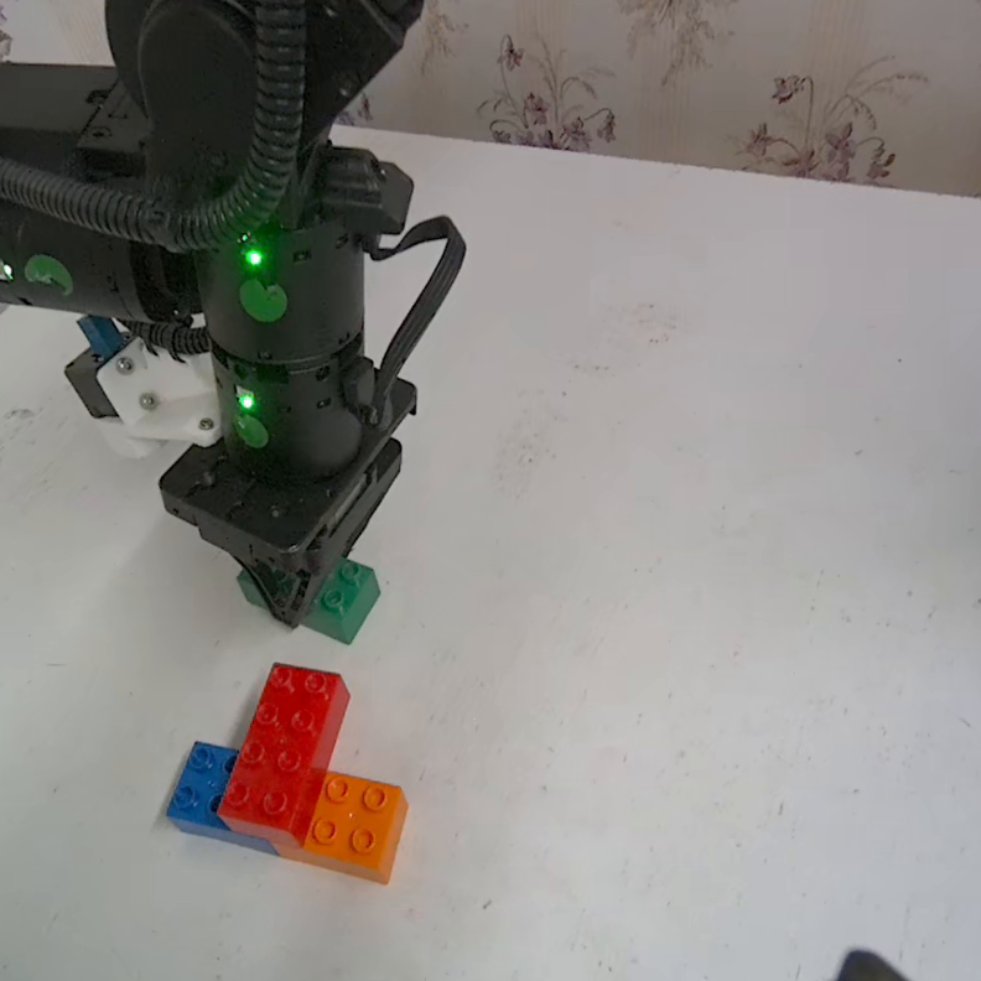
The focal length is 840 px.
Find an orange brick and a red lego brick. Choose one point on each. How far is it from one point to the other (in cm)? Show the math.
Orange brick: pixel (359, 811), depth ≈ 33.6 cm
Red lego brick: pixel (285, 756), depth ≈ 33.4 cm
Offset in the image plane ≈ 3.7 cm
Depth offset = 33.6 − 33.4 = 0.2 cm
Total distance = √(offset in the image plane² + depth offset²) = √(3.7² + 0.2²) = 3.7 cm
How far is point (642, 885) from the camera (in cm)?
32.1
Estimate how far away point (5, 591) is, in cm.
46.4
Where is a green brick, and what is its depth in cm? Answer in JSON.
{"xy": [343, 621], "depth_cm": 39.1}
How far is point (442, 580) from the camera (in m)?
0.419
